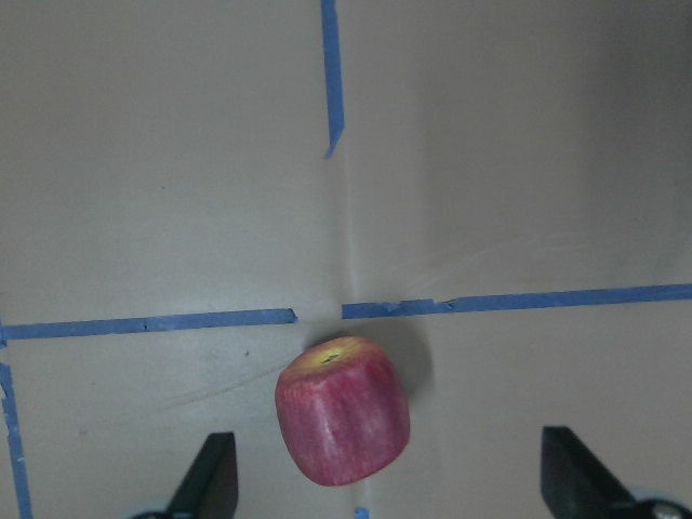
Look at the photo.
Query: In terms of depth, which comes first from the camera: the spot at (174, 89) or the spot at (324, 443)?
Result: The spot at (324, 443)
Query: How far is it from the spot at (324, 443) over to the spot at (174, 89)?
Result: 23.0 centimetres
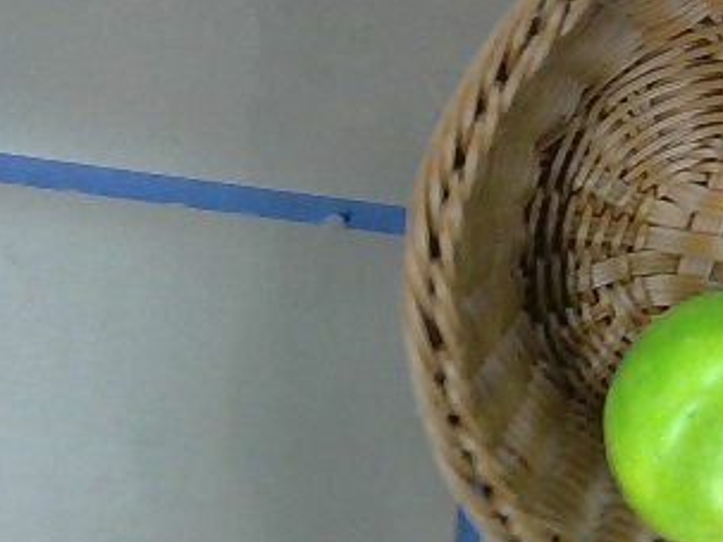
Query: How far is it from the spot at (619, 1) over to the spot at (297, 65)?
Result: 11.0 centimetres
